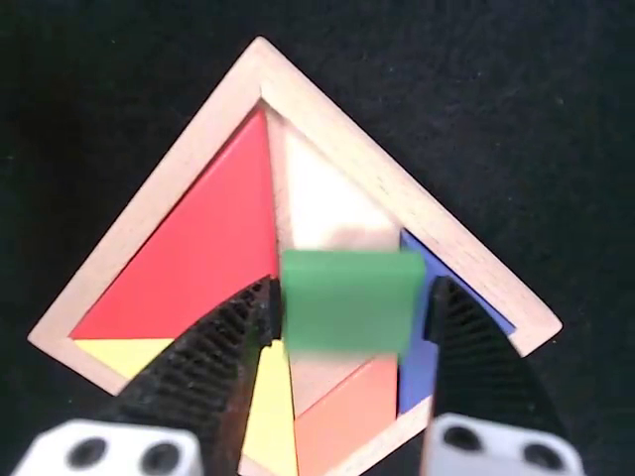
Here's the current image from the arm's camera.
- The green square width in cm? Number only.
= 3.8
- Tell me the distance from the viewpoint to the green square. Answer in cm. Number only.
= 12.9
